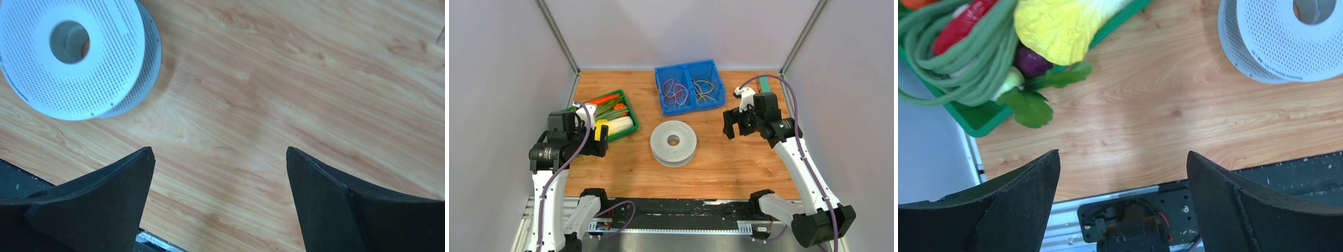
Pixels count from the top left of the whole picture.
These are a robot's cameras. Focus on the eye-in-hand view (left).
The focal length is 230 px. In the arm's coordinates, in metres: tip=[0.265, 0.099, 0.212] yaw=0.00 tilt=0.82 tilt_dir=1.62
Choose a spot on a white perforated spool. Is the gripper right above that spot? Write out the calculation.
White perforated spool: pixel (100, 68)
Going straight down, the gripper lands at: (223, 128)
Error right in the picture: about -0.154 m
Error up in the picture: about 0.081 m
Picture right, in the arm's axes = (cos(yaw), sin(yaw)) = (cos(0.00), sin(0.00)) = (1.000, 0.000)
Picture up, in the arm's axes = (-sin(yaw), cos(yaw)) = (0.000, 1.000)
Move = error right * picture right + error up * picture up = -0.154 * (1.000, 0.000) + 0.081 * (0.000, 1.000) = (-0.154, 0.081) m
Target = tip + move = (0.265, 0.099) + (-0.154, 0.081) = (0.111, 0.180) m
Length of the move = sqrt((-0.154)^2 + 0.081^2) = 0.174 m
Lined up (within 0.02 m)? 0.174 >= 0.02, so no
